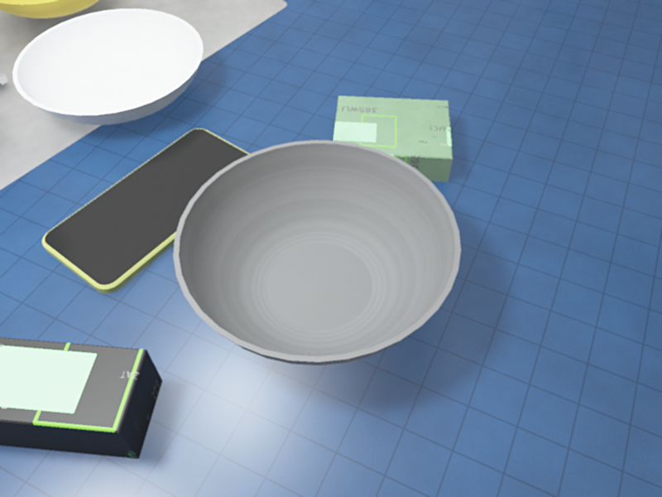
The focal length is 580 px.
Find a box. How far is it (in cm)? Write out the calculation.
Location: (400, 131)
Endpoints: (333, 136), (450, 141)
Apparent span = √((450 - 333)² + (141 - 136)²) = 117 px
Real span ≈ 8.7 cm
Distance = focal length · real span / apparent span = 580 · 8.7 / 117 = 43.1 cm
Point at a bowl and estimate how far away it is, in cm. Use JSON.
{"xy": [109, 65], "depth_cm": 53.2}
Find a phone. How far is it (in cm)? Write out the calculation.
Location: (138, 212)
Endpoints: (70, 269), (239, 149)
Apparent span = √((239 - 70)² + (269 - 149)²) = 207 px
Real span ≈ 15.3 cm
Distance = focal length · real span / apparent span = 580 · 15.3 / 207 = 42.9 cm
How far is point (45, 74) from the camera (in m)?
0.502
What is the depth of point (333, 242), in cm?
39.9
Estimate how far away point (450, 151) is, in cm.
42.7
